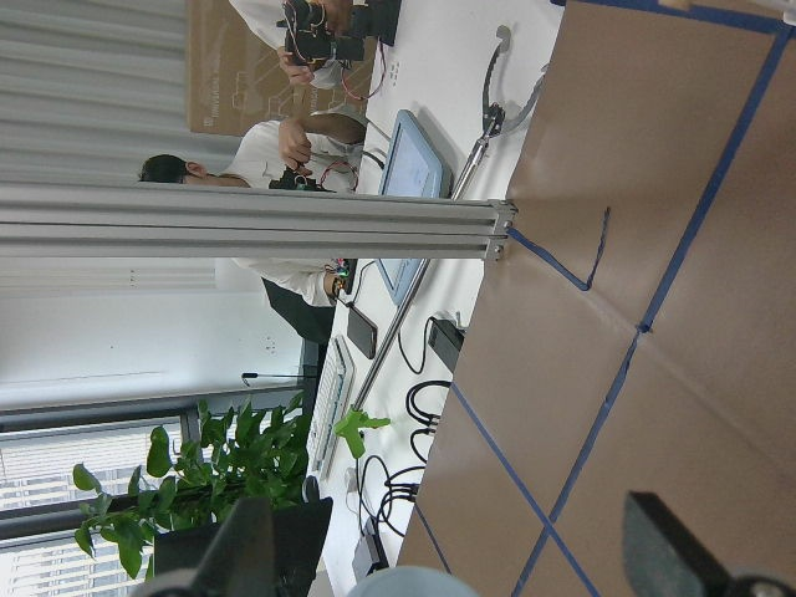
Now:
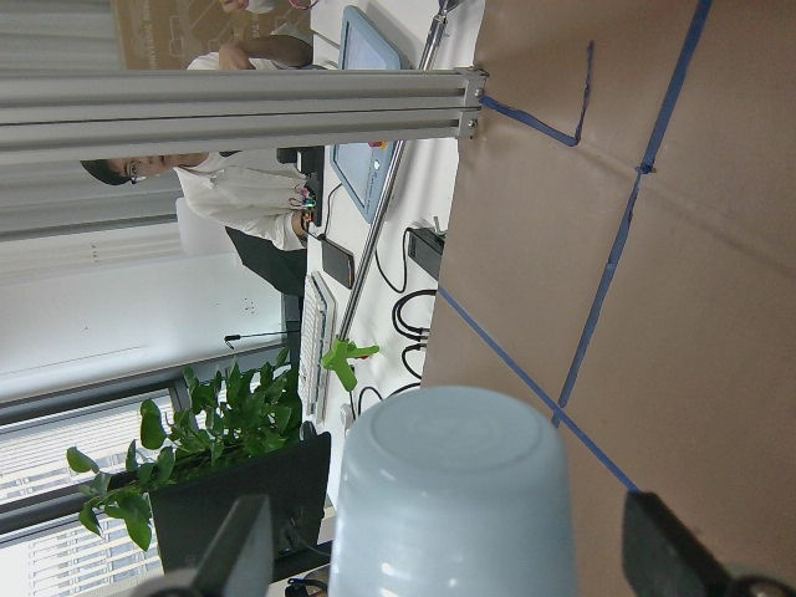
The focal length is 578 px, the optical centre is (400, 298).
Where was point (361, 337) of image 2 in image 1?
[374, 408]
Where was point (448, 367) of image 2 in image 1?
[452, 460]
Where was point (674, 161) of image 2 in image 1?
[669, 328]
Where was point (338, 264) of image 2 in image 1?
[362, 333]
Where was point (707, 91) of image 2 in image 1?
[701, 276]
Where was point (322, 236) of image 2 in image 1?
[351, 304]
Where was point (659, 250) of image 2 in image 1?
[650, 402]
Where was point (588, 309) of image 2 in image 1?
[584, 438]
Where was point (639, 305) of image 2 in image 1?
[629, 446]
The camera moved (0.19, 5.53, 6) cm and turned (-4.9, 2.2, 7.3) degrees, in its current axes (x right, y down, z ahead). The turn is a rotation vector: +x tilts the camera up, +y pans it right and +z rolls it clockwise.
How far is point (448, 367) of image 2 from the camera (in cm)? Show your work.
In image 1: (452, 460)
Lens distortion: small
With the camera's turn undone = (452, 460) rotated by (4.9, -2.2, -7.3) degrees = (446, 401)
Shift in y = 401 - 367 = 34 px
Pixels from centre = 401 - 298 = 103 px
Depth = (focal length · move down - pixels from centre · move ahead) / shift = (578 · 5.53 - 103 · 6) / 34 = (3196.34 - 618) / 34 = 2578.34 / 34 = 75.8 cm
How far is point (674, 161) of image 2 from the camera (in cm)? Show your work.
In image 1: (669, 328)
Lens distortion: small
With the camera's turn undone = (669, 328) rotated by (4.9, -2.2, -7.3) degrees = (641, 246)
Shift in y = 246 - 161 = 85 px
Pixels from centre = 246 - 298 = -52 px
Depth = (focal length · move down - pixels from centre · move ahead) / shift = (578 · 5.53 - (-52) · 6) / 85 = (3196.34 - (-312)) / 85 = 3508.34 / 85 = 41.3 cm
